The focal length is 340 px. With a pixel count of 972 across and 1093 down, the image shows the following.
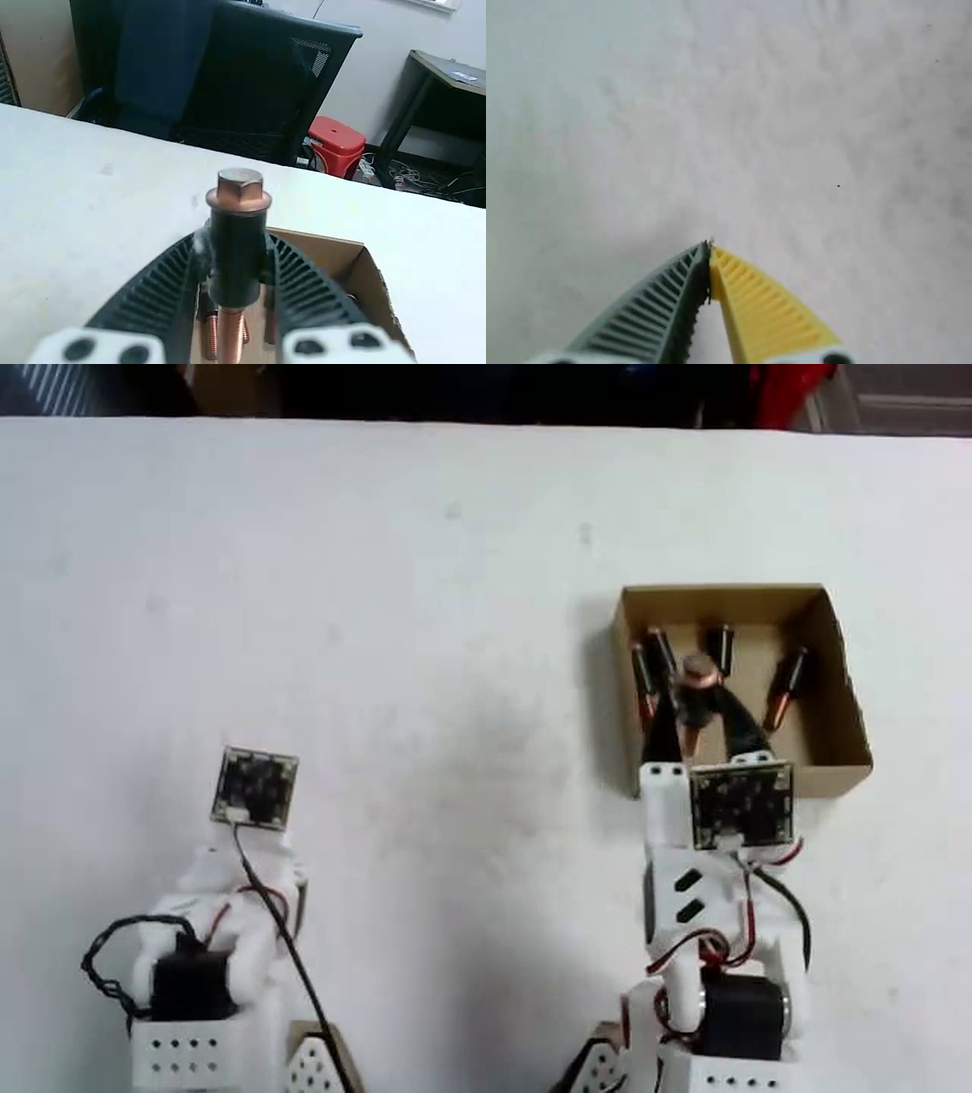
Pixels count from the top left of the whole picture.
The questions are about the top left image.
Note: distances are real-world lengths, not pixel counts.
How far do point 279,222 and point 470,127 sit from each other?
2.47 m

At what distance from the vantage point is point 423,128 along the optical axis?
7.859ft

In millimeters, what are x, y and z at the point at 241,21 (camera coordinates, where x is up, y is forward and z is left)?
(259, 552, 14)

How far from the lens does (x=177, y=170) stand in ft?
1.50

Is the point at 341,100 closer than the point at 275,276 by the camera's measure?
No

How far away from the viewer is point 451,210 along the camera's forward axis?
1.802 feet

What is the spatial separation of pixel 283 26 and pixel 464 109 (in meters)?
2.21

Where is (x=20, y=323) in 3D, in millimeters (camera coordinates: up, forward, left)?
(-101, 243, 163)

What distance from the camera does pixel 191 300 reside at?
0.10 meters

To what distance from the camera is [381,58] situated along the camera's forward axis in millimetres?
2184

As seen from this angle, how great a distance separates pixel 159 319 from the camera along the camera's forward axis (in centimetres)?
8.7

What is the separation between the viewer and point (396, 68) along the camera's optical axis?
2216 millimetres

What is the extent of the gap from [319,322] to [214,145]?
2.452 feet

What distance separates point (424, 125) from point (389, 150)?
280 millimetres

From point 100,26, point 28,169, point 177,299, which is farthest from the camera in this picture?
point 100,26

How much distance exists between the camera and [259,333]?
282 millimetres

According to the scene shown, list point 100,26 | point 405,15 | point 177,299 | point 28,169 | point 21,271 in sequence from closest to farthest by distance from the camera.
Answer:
point 177,299
point 21,271
point 28,169
point 100,26
point 405,15

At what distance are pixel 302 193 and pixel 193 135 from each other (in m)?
0.36

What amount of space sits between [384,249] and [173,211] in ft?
0.87

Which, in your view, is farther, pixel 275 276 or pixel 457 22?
pixel 457 22

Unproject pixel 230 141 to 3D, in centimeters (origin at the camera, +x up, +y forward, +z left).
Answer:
(9.7, 81.7, 4.6)

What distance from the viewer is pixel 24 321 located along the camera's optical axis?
24.5cm
